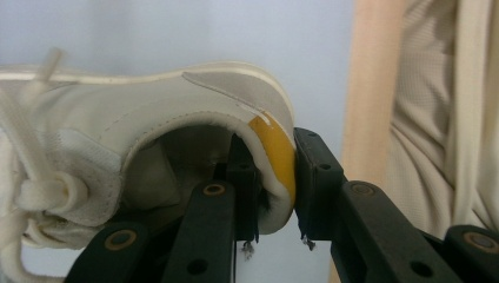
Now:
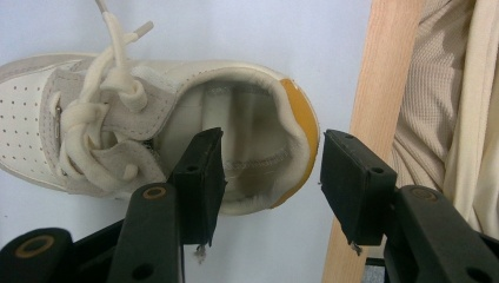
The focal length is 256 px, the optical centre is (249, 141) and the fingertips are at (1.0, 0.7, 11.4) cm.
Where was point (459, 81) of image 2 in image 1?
[451, 67]
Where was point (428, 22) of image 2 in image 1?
[417, 10]
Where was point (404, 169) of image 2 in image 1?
[404, 154]
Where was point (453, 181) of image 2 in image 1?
[454, 164]
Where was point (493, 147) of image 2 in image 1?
[492, 128]
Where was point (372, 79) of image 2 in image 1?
[364, 65]
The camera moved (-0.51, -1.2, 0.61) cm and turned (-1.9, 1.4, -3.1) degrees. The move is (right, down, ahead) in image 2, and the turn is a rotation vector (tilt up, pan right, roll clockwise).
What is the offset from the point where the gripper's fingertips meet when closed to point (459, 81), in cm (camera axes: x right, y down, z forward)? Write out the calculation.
Same point in image 1: (451, 67)
Lens distortion: small
Without the rotation = (451, 67) rotated by (1.9, -1.4, 3.1) degrees = (447, 70)
Shift in x = 447 - 459 = -12 px
Pixels from centre = 447 - 249 = 198 px
Depth = (focal length * move right - pixels from centre * move ahead) / shift = (256 * (-0.51) - 198 * 0.61) / (-12) = (-130.56 - 120.78) / (-12) = -251.34 / (-12) = 20.9 cm
Right of the camera: about 17.3 cm
Down from the camera: about -4.9 cm
Offset = (right, down, depth) - fingertips = (17.3, -4.9, 20.9) - (1.0, 0.7, 11.4) = (16.3, -5.6, 9.5) cm
If I closed now, would that point be between the fingertips? no
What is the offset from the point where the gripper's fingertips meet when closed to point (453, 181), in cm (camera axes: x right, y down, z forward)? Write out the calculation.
Same point in image 1: (454, 164)
Lens distortion: small
Without the rotation = (454, 164) rotated by (1.9, -1.4, 3.1) degrees = (442, 166)
Shift in y = 166 - 181 = -15 px
Pixels from centre = 166 - 141 = 25 px
Depth = (focal length * move down - pixels from centre * move ahead) / shift = (256 * (-1.2) - 25 * 0.61) / (-15) = (-307.2 - 15.25) / (-15) = -322.45 / (-15) = 21.5 cm
Right of the camera: about 17.3 cm
Down from the camera: about 3.3 cm
Offset = (right, down, depth) - fingertips = (17.3, 3.3, 21.5) - (1.0, 0.7, 11.4) = (16.3, 2.6, 10.1) cm
If I closed now, would that point be between the fingertips? no
